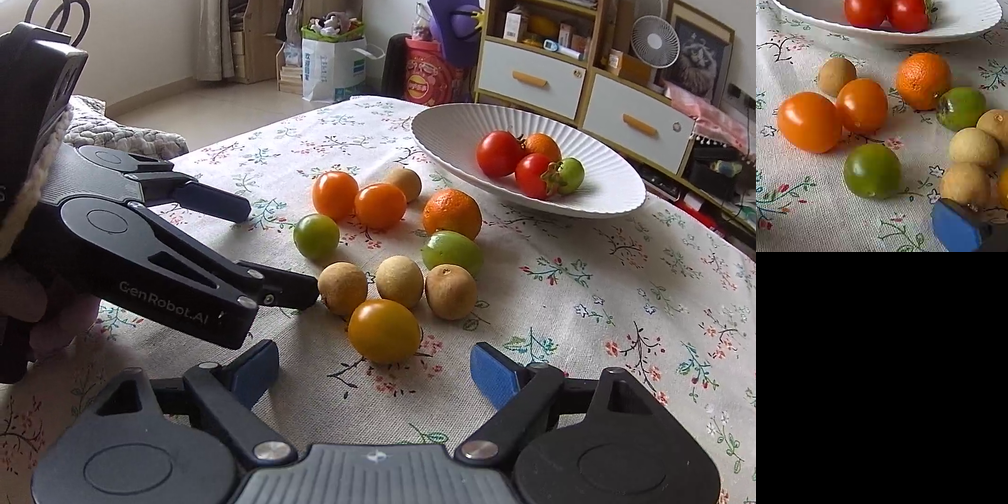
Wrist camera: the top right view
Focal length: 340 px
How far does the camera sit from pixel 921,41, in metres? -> 0.219 metres
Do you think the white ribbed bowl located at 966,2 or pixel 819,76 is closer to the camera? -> pixel 819,76
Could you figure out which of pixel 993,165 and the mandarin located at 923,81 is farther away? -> the mandarin located at 923,81
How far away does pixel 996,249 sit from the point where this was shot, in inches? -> 3.3 inches
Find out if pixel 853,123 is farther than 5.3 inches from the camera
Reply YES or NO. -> YES
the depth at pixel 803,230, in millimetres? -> 142 millimetres
